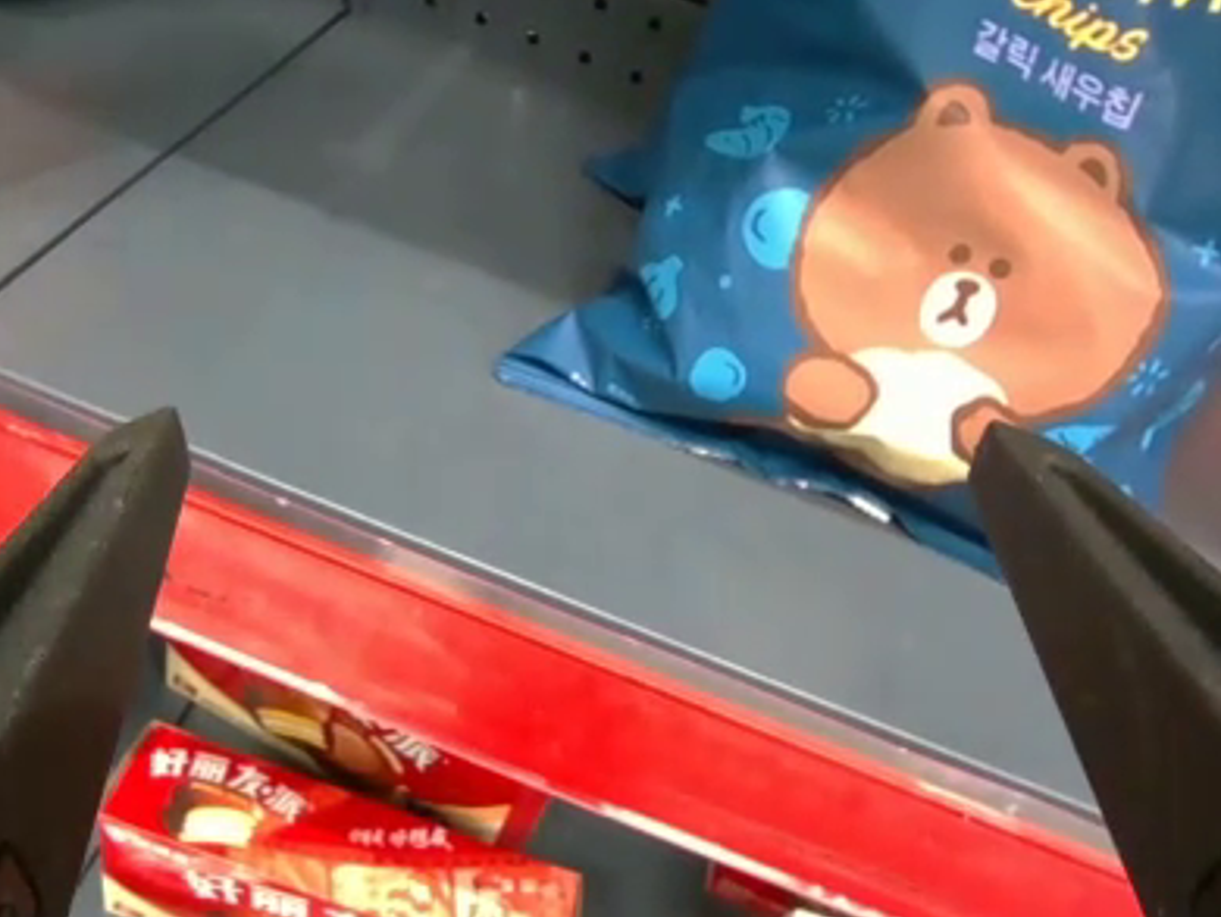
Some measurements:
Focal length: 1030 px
Moving the blue bag @ (968, 170) so it sits at the brown cookie box @ (320, 733): farther from the camera, or closer to the camera?

farther

Horizontally in the photo, is the path from the blue bag @ (968, 170) to the brown cookie box @ (320, 733) to the right or to the left?

left

The blue bag @ (968, 170): which way does the red strip have to move to get there, right or left?

right

How should the bear @ (975, 264) be displaced, using the camera's left/right, up/down and forward/back directions, so that it sits where the blue bag @ (968, 170) is? (in centimetres) Roughly is fine.

1 left, 2 up, 1 back

